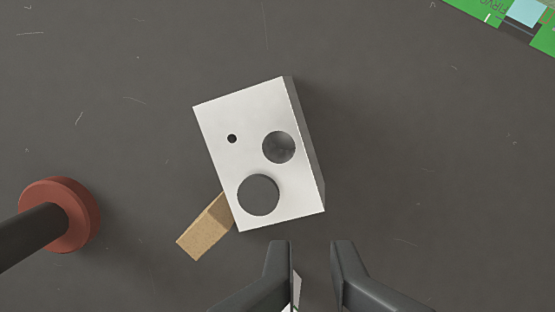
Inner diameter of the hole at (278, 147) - 1.0 in
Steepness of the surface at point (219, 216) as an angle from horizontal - 89°
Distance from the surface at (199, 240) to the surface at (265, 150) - 3.8 in
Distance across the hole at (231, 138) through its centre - 0.3 in
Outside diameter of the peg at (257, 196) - 1.3 in
